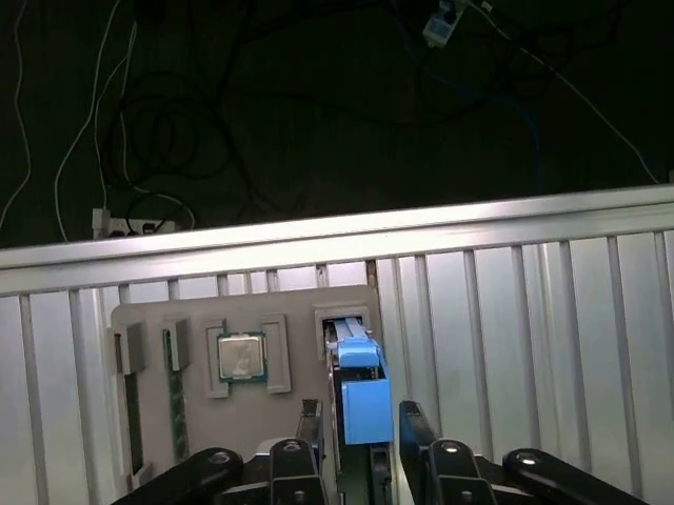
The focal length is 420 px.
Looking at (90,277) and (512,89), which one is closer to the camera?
(90,277)

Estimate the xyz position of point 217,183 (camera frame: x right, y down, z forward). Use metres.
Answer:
(-0.333, -0.207, 1.160)

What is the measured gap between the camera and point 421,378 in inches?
13.10

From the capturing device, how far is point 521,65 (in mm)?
1158

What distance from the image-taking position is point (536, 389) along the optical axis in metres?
0.334

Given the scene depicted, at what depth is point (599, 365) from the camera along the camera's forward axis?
335 millimetres

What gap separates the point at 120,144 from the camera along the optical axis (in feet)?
3.826

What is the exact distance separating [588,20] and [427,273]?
48.89 inches

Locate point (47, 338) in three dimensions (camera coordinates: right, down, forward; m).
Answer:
(-0.231, 0.064, 0.329)

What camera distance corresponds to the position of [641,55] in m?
1.165

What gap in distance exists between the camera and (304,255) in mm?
334

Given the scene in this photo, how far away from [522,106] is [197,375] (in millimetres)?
1170

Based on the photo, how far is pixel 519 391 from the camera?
33.4 cm

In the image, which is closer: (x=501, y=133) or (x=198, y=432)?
(x=198, y=432)

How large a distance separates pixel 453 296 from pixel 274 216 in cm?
87.8

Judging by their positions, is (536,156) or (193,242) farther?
(536,156)

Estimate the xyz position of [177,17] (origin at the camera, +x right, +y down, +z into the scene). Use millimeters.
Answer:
(-447, -675, 1155)

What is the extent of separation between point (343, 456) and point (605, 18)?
1450 millimetres

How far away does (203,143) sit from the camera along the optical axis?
3.804 ft

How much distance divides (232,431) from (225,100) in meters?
1.039

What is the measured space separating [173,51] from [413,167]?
748 millimetres
